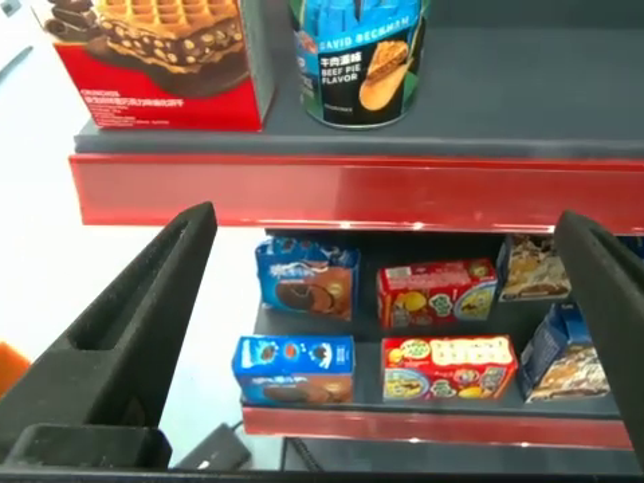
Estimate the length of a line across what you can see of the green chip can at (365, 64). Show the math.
Physical size: about 5.8 cm
Edge pixels: (299, 64), (416, 64)
Size in pixels = 416 - 299 = 117 px
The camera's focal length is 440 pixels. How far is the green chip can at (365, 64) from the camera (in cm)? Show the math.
Distance from the camera = focal length * physical size / size in pixels = 440 * 5.8 / 117 = 21.8 cm
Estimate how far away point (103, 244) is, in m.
1.405
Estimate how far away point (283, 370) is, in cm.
46.7
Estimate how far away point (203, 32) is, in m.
0.194
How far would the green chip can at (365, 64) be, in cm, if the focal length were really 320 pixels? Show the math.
Distance from the camera = focal length * physical size / size in pixels = 320 * 5.8 / 117 = 15.9 cm
